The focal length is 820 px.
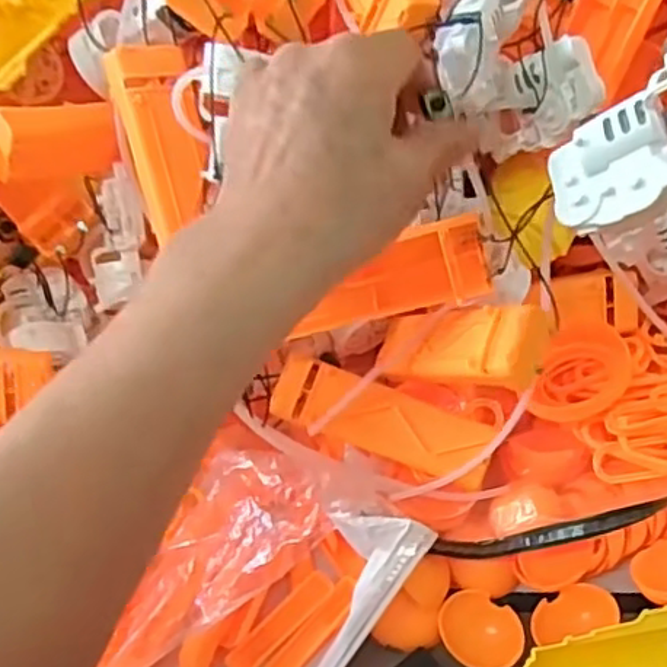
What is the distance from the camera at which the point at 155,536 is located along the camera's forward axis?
0.859 ft

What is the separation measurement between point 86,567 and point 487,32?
0.832 ft

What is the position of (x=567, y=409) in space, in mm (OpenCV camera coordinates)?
(118, 38, 398)

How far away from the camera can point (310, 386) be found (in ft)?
1.321

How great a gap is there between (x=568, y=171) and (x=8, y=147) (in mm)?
261

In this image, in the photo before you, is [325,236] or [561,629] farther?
[561,629]

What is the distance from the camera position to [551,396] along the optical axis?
0.407 meters

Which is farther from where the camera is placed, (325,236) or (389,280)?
(389,280)

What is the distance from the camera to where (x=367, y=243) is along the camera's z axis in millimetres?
287

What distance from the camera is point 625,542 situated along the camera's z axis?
379 mm

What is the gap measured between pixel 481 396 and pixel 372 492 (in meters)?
0.073

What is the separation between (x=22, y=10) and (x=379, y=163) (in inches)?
10.10

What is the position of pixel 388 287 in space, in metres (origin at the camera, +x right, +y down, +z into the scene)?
(0.026, -0.019, 0.377)

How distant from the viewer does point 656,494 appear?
374 millimetres

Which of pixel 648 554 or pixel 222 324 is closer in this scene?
pixel 222 324

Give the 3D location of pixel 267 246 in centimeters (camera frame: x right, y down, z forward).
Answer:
(-1.9, -2.6, 27.3)

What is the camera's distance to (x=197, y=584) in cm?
37.1

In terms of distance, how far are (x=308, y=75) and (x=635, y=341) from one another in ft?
0.714

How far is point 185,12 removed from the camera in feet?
1.279

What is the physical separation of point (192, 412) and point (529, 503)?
18.2 centimetres

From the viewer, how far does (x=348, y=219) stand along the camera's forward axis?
28.2 cm
